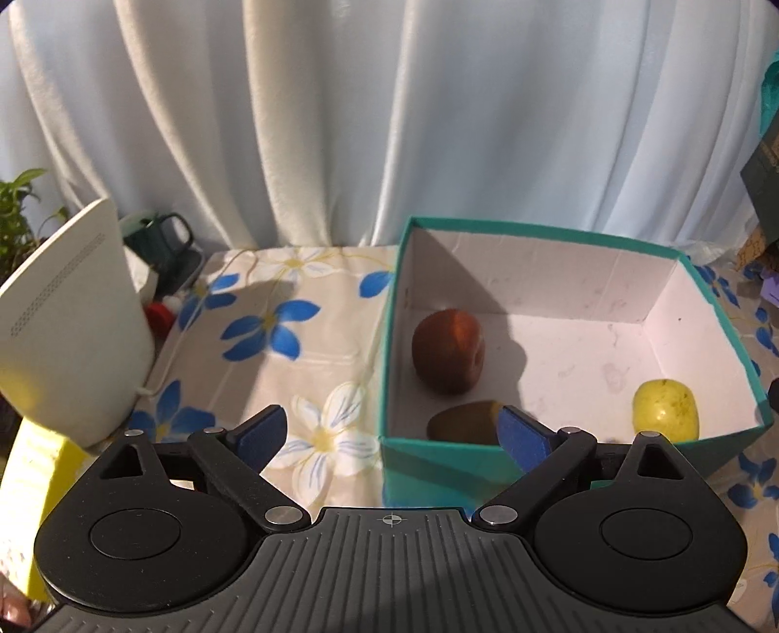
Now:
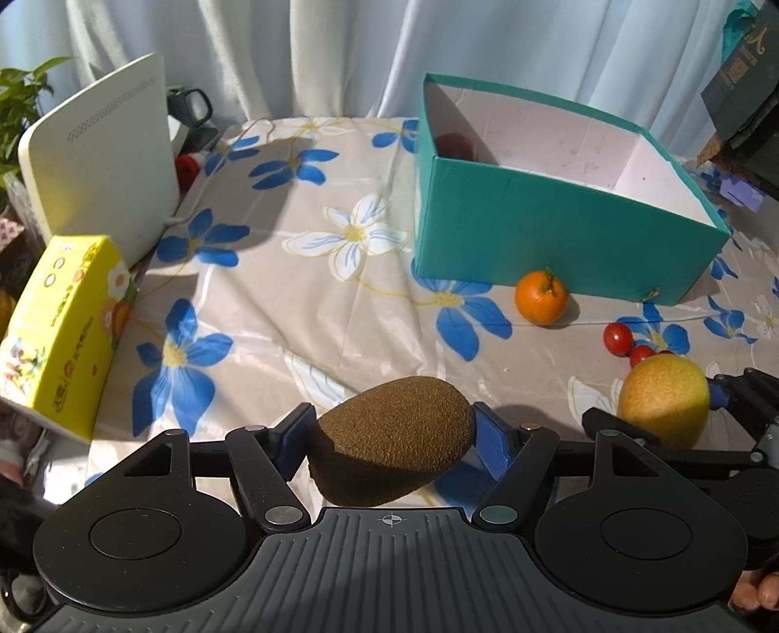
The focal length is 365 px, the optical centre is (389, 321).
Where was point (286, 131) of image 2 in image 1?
[268, 269]
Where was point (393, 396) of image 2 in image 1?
out of view
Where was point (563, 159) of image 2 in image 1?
[584, 300]
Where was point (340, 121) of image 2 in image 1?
[328, 253]
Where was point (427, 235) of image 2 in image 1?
[389, 485]
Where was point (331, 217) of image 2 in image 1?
[300, 412]
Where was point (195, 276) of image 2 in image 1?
hidden
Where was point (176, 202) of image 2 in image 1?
[148, 364]
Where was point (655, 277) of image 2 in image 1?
hidden
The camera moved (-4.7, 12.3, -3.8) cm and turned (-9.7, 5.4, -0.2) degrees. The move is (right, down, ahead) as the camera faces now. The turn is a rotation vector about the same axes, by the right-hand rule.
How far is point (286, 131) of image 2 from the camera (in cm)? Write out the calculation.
Match in image 1: (268, 269)
Lens distortion: too large to triangulate
Depth by eye ≈ 42.9 cm
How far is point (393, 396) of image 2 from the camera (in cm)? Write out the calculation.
Match in image 1: out of view, so can't triangulate
Depth by eye ≈ 13.2 cm
